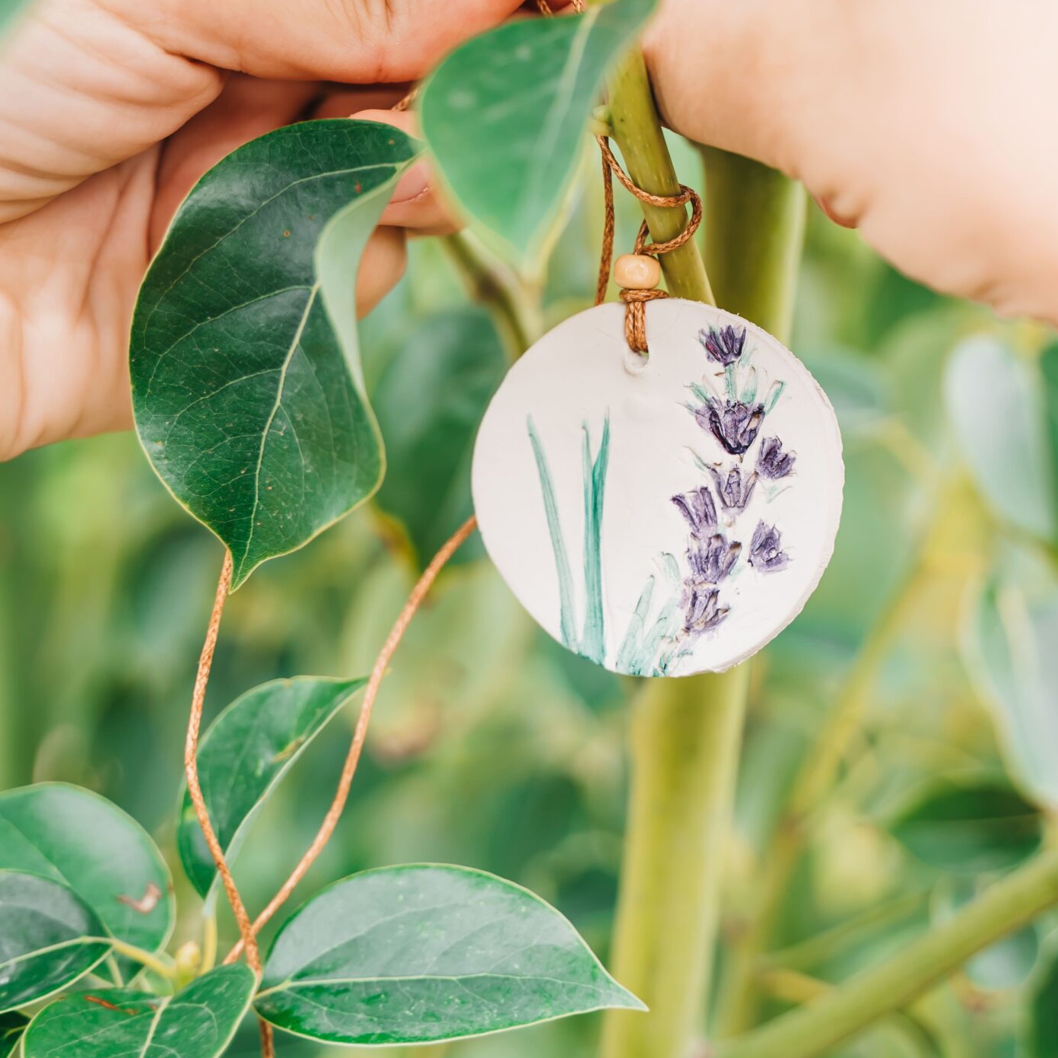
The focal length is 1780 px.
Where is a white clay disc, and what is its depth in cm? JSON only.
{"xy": [661, 487], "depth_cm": 28.6}
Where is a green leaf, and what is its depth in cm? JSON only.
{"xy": [266, 338], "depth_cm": 26.0}
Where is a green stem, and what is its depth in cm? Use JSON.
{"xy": [1014, 910], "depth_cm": 32.0}
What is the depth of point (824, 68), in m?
0.243
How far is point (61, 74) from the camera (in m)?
0.302
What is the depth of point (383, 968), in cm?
25.9
